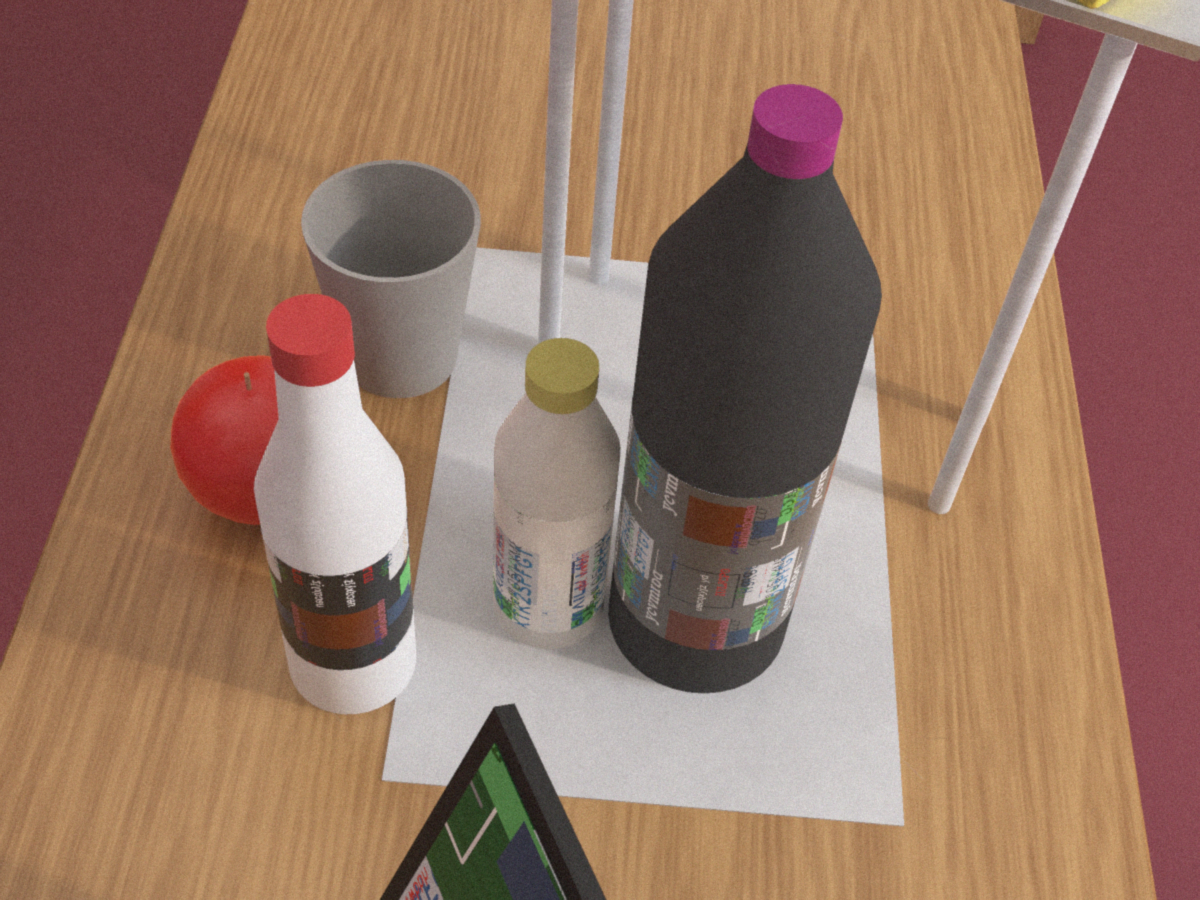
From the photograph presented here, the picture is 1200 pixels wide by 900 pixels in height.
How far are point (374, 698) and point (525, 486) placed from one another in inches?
5.39

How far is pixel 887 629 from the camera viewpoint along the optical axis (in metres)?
0.752

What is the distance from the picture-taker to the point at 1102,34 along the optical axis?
2203 mm

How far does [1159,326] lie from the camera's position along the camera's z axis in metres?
1.838

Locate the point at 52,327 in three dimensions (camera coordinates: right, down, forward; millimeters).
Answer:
(-623, -139, 1733)

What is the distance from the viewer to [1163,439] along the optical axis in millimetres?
1726

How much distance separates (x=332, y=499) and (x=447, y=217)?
0.259 metres

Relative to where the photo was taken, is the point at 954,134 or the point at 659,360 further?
the point at 954,134

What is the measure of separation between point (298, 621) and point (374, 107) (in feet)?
1.443

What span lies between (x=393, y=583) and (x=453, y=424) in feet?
0.613

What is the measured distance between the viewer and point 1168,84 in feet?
7.015

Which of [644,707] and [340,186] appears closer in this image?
[644,707]

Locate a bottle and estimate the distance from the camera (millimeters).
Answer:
(740, 403), 558 millimeters

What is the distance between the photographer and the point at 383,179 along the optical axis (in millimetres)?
797

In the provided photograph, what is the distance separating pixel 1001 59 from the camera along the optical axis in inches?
41.28

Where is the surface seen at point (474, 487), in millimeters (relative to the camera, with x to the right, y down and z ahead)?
(-65, 19, 791)

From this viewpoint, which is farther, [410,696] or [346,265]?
[346,265]

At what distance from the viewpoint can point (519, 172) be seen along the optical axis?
3.107ft
